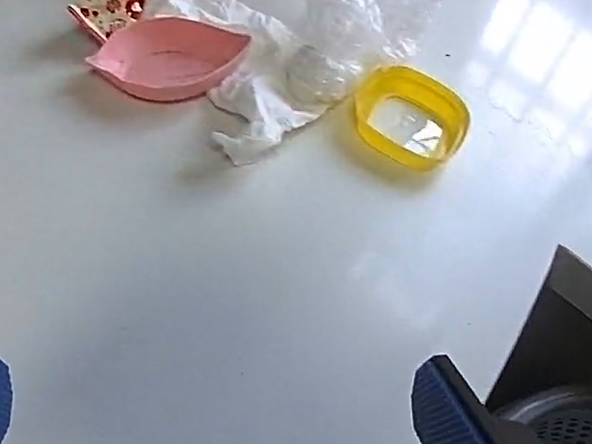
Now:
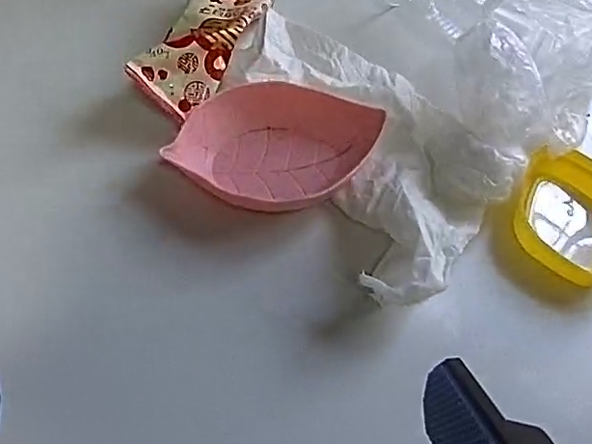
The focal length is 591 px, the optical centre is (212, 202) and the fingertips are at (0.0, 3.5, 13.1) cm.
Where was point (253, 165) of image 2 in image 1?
[153, 73]
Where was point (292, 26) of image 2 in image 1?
out of view
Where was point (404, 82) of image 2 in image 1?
[277, 23]
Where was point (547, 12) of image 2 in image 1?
out of view
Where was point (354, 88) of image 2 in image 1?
[234, 24]
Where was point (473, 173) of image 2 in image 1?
[310, 74]
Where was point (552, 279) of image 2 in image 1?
[386, 160]
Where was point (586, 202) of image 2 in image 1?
[428, 111]
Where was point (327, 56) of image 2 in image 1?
[217, 4]
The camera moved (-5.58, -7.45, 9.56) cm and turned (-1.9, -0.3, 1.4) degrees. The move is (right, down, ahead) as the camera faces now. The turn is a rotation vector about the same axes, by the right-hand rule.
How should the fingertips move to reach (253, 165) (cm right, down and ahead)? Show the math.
Match in image 1: (153, 73)
Lens distortion: small
Without the rotation = (153, 73) rotated by (1.9, 0.3, -1.4) degrees = (152, 54)
Disparity in y = 54 - 165 = -111 px
Pixels from centre = 54 - 202 = -148 px
Depth = (focal length * move down - pixels from centre * move ahead) / disparity = (591 * (-7.45) - (-148) * 9.56) / (-111) = (-4402.95 - (-1414.88)) / (-111) = -2988.07 / (-111) = 26.9 cm
Right of the camera = (x - centre x) * depth / focal length = (253 - 212) * 26.9 / 591 = 1.9 cm
Down from the camera = (y - centre y) * depth / focal length = (165 - 202) * 26.9 / 591 = -1.7 cm
From the fingertips = (right, down, depth) - fingertips = (1.9, -1.7, 26.9) - (0.0, 3.5, 13.1) = (1.9, -5.2, 13.8) cm
Between the fingers? no
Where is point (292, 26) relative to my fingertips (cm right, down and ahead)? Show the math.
Match in image 1: out of view, so can't triangulate
Estimated depth: about 28.7 cm
Right of the camera: about 4.0 cm
Down from the camera: about -8.9 cm
From the fingertips = (right, down, depth) - fingertips = (4.0, -8.9, 28.7) - (0.0, 3.5, 13.1) = (4.0, -12.4, 15.6) cm
Between the fingers? no
